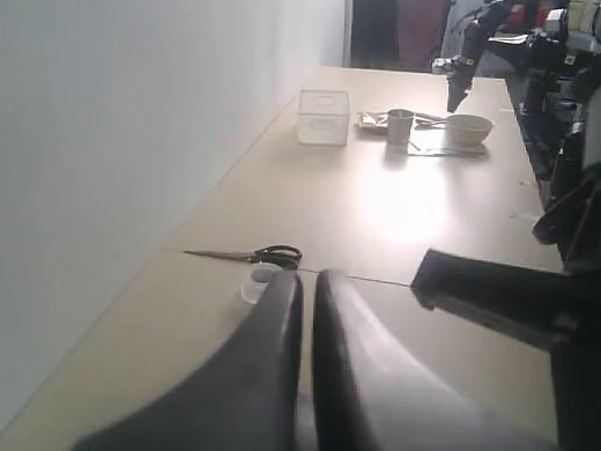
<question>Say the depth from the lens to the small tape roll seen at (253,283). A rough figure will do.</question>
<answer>~0.85m</answer>
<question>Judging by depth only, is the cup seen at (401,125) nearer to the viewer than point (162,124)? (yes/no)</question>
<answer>No</answer>
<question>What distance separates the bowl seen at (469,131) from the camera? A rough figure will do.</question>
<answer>~1.40m</answer>
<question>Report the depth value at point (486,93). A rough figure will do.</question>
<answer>~1.75m</answer>
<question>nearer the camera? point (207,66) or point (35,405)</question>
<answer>Point (35,405)</answer>
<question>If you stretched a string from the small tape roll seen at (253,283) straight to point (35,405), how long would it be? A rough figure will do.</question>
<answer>~0.31m</answer>
